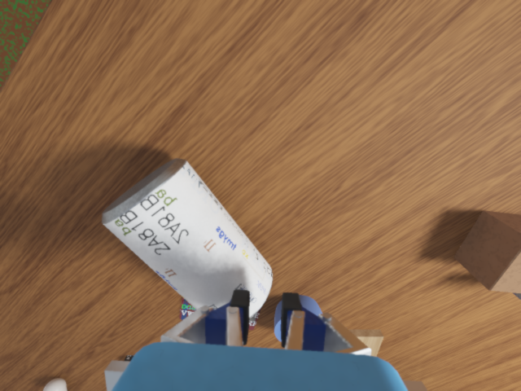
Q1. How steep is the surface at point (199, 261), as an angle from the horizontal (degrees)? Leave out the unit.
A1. 25

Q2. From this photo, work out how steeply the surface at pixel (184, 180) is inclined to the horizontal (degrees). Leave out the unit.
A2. 72

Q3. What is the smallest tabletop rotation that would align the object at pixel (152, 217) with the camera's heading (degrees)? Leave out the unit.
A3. 31

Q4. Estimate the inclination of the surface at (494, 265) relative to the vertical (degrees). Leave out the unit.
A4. 0

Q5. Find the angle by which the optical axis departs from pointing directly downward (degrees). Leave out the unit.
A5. 27

